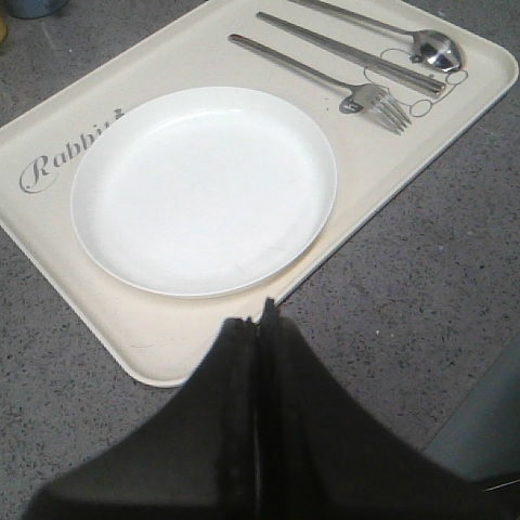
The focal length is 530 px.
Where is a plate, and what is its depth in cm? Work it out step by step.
Pixel: (206, 190)
Opposite edges: (72, 191), (335, 191)
Size in the image = 335 − 72 = 263 px
Real size ≈ 18.2 cm
Depth = focal length × real size / size in the image = 530 × 18.2 / 263 = 36.7 cm
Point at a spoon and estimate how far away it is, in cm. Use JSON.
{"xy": [437, 51], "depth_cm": 43.6}
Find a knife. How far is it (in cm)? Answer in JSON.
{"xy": [423, 83], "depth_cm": 42.6}
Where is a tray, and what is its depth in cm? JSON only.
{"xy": [17, 172], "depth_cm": 41.2}
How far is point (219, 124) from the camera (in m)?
0.418
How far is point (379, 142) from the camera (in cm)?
39.8
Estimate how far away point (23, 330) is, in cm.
33.7
